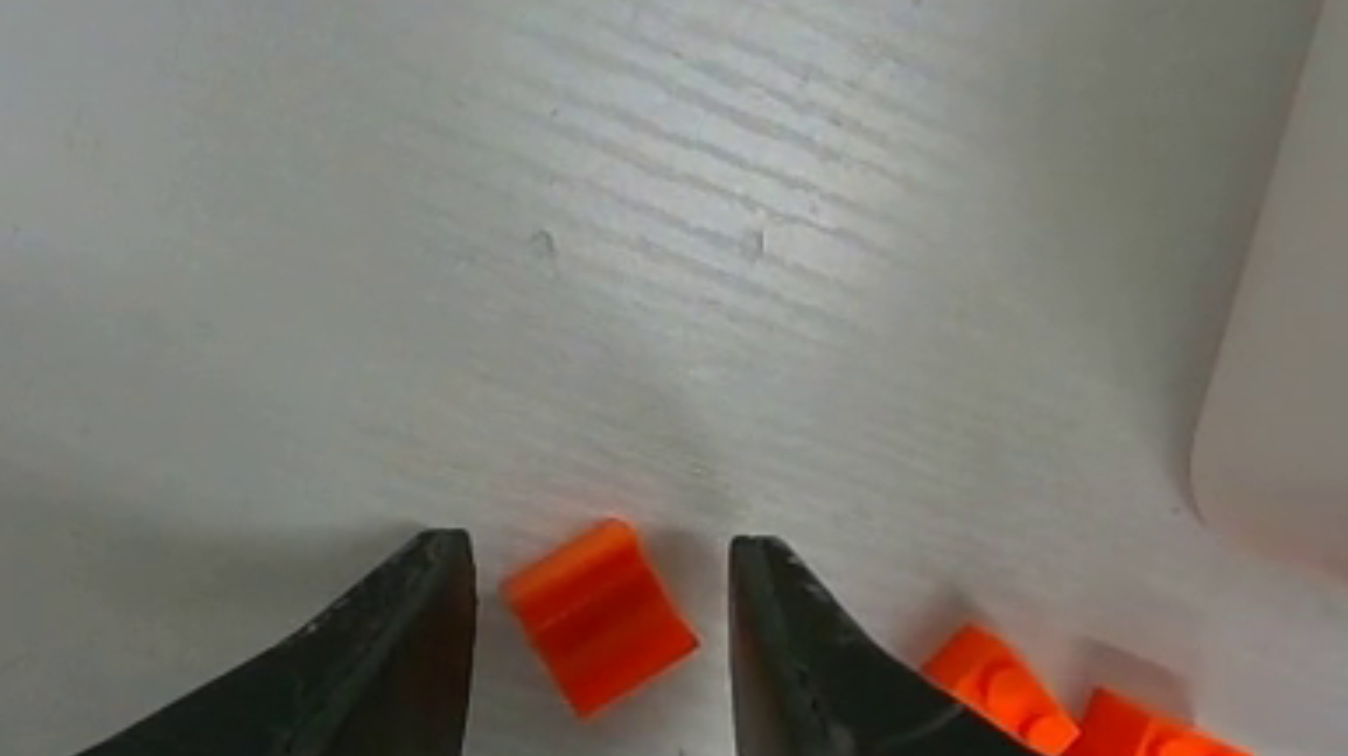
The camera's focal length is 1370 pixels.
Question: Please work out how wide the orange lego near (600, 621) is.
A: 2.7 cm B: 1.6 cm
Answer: B

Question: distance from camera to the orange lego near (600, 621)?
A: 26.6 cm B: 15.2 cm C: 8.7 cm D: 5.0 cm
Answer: B

